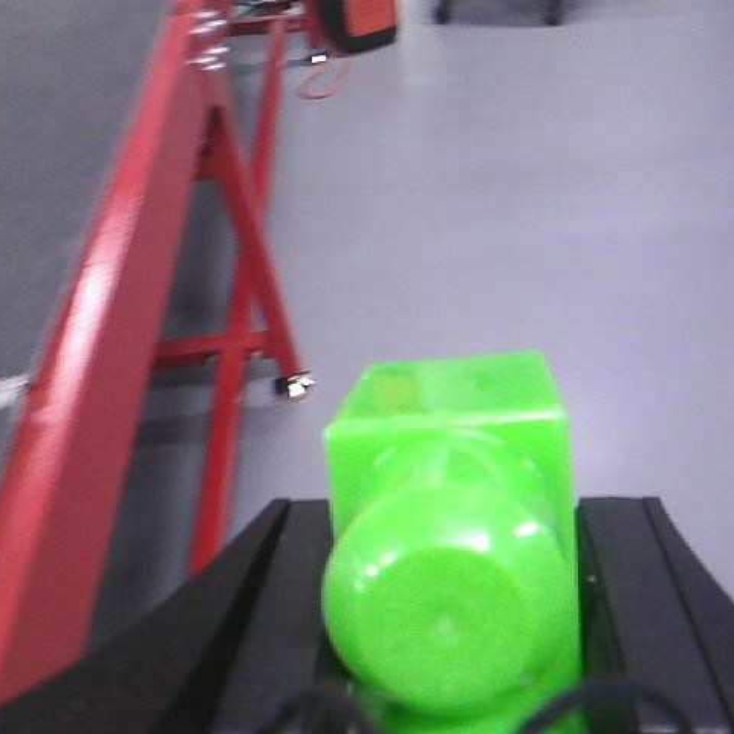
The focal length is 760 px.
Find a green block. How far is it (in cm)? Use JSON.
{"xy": [451, 604], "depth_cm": 9.1}
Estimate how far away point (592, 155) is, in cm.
207.7
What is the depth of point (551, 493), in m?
0.108
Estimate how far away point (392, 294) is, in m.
1.737
